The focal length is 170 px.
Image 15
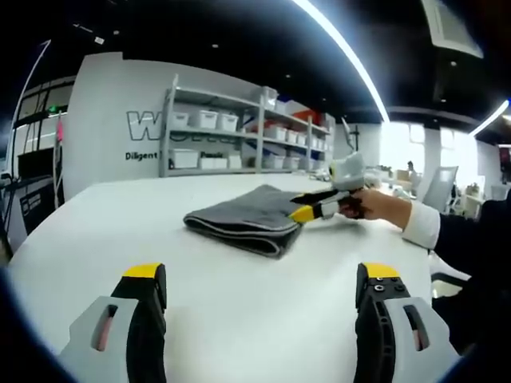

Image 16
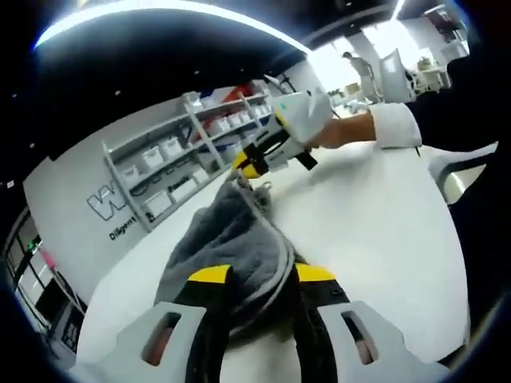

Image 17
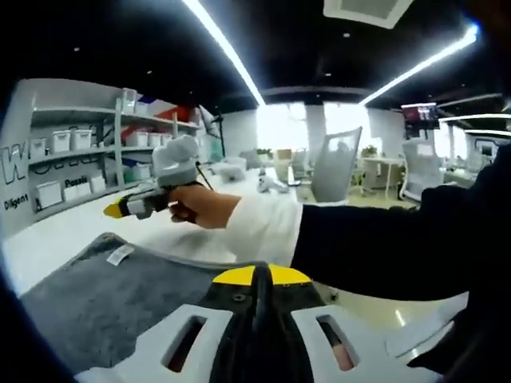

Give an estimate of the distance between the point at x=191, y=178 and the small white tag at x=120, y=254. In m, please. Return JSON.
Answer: {"value_m": 0.18}
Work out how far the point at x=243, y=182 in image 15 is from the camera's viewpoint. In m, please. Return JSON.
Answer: {"value_m": 0.91}
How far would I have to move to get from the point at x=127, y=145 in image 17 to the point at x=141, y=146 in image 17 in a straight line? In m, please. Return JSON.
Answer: {"value_m": 0.31}
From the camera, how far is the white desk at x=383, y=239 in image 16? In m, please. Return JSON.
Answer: {"value_m": 0.11}
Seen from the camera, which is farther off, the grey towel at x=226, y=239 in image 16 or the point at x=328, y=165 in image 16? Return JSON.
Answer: {"value": "point at x=328, y=165 in image 16"}
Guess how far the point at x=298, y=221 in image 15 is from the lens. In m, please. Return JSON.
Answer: {"value_m": 0.30}
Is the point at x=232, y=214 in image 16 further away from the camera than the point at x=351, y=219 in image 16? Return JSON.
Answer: {"value": true}
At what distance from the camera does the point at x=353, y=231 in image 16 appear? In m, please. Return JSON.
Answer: {"value_m": 0.14}
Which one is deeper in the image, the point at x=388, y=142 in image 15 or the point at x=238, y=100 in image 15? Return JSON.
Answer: {"value": "point at x=388, y=142 in image 15"}
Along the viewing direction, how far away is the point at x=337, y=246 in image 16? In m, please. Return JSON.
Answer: {"value_m": 0.13}
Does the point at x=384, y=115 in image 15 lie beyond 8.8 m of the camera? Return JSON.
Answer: {"value": false}
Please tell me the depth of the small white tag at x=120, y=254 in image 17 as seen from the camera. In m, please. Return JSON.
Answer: {"value_m": 0.19}
